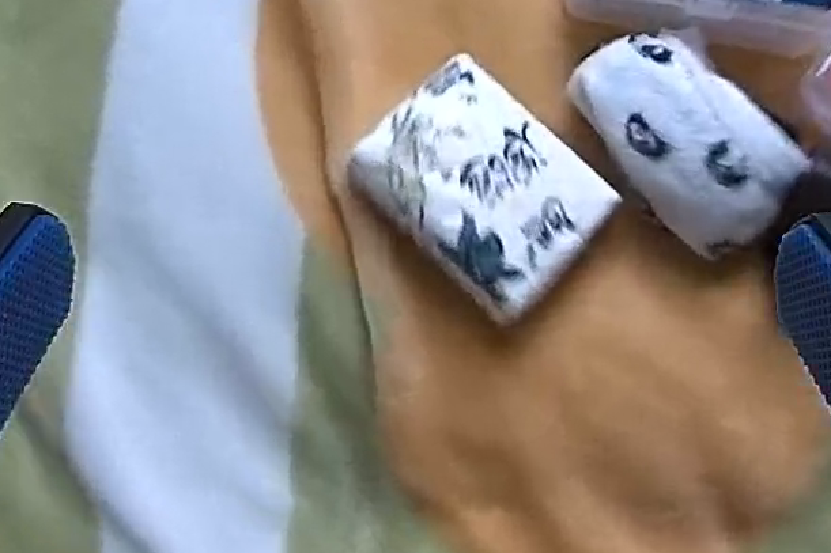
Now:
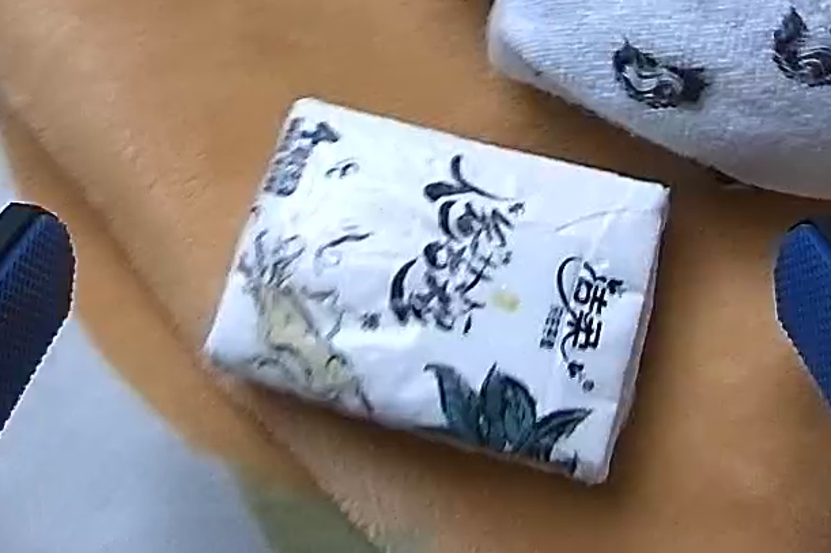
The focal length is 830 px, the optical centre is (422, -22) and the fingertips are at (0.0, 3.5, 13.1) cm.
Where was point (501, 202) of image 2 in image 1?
[537, 156]
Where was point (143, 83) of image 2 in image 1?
out of view
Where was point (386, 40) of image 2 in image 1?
[517, 48]
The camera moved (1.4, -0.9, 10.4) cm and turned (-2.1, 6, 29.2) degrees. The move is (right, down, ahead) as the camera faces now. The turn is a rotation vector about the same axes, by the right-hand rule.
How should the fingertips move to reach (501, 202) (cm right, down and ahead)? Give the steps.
Match in image 1: (537, 156)
Lens distortion: small
Corrected for the turn = (537, 156) rotated by (2.1, -6, -29.2) degrees = (516, 68)
Disparity in y = 68 - 202 = -134 px
Pixels from centre = 68 - (-22) = 90 px
Depth = (focal length * move down - pixels from centre * move ahead) / disparity = (830 * (-0.9) - 90 * 10.4) / (-134) = (-747 - 936) / (-134) = -1683 / (-134) = 12.6 cm
Right of the camera = (x - centre x) * depth / focal length = (501 - 422) * 12.6 / 830 = 1.2 cm
Down from the camera = (y - centre y) * depth / focal length = (202 - (-22)) * 12.6 / 830 = 3.4 cm
Offset = (right, down, depth) - fingertips = (1.2, 3.4, 12.6) - (0.0, 3.5, 13.1) = (1.2, -0.1, -0.5) cm
Would closing now pinch that exact spot? yes
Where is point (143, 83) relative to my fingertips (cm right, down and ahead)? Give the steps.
Match in image 1: out of view, so can't triangulate
Estimated depth ~ 14.4 cm
Right of the camera ~ -5.1 cm
Down from the camera ~ 1.9 cm
Offset = (right, down, depth) - fingertips = (-5.1, 1.9, 14.4) - (0.0, 3.5, 13.1) = (-5.1, -1.6, 1.3) cm
Would closing now pinch that exact spot? no
